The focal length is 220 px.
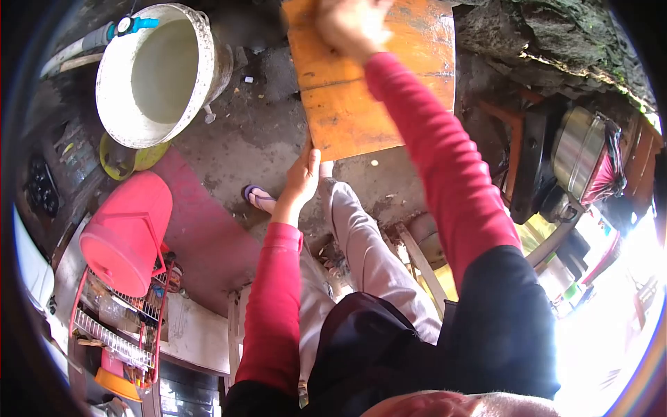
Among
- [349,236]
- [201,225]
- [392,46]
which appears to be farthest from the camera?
[201,225]

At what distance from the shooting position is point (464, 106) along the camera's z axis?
2.817ft

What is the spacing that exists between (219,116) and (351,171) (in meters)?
0.618

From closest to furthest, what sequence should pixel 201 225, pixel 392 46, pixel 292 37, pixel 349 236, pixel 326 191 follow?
pixel 292 37
pixel 392 46
pixel 349 236
pixel 326 191
pixel 201 225

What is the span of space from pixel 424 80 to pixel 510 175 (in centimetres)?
82.7

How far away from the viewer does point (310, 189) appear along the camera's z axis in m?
0.393

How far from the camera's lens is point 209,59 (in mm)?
262

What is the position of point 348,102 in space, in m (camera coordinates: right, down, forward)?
(0.009, -0.170, 0.341)

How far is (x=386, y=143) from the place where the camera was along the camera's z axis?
1.338 ft

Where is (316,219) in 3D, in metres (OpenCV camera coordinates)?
(-0.135, 0.092, 1.095)

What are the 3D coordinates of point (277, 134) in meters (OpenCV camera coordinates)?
(-0.251, -0.260, 0.780)

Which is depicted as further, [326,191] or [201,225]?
[201,225]

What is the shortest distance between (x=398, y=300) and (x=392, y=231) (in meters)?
0.848

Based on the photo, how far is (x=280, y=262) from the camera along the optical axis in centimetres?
32.6

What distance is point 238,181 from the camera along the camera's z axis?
0.838 meters

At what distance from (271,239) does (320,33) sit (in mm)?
343

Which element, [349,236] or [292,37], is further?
[349,236]

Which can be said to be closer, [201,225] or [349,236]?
[349,236]

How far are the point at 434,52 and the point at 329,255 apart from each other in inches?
41.50

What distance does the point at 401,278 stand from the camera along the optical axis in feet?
1.601

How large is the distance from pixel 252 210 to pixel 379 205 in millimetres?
649

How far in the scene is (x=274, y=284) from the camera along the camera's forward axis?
0.311m

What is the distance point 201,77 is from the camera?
0.263m
